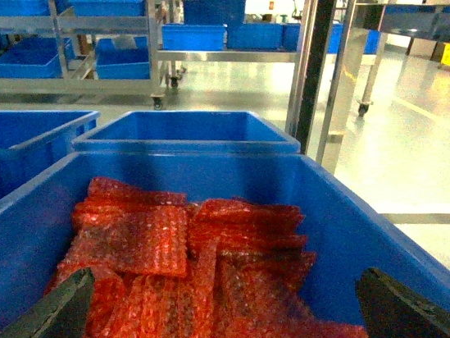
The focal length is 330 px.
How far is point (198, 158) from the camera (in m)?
0.498
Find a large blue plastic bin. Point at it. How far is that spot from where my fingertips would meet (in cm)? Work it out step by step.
Where the fingertips would meet: pixel (222, 278), depth ≈ 10.1 cm
Large blue plastic bin: pixel (208, 131), depth ≈ 92.9 cm
Ahead = object depth − fingertip depth = 92.9 − 10.1 = 82.8 cm
Right of the fingertips ≈ 3.4 cm
Down from the fingertips ≈ -22.7 cm
Straight-line distance = √(ahead² + right² + down²) = √(82.8² + 3.4² + (-22.7)²) = 85.9 cm
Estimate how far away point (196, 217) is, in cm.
42.3
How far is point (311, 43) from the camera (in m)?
0.671
